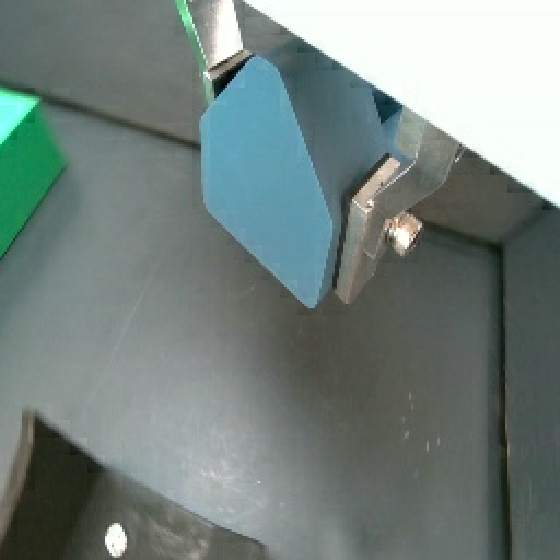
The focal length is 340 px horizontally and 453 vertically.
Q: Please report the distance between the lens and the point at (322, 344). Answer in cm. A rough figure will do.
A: 24
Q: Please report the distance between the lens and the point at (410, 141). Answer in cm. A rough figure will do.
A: 9
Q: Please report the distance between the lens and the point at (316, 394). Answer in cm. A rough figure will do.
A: 22
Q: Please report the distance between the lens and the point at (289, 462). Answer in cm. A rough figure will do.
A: 20
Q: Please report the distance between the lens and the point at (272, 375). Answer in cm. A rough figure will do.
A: 23
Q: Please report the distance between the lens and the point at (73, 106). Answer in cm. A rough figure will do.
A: 35
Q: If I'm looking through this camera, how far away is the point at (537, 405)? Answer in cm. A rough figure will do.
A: 20
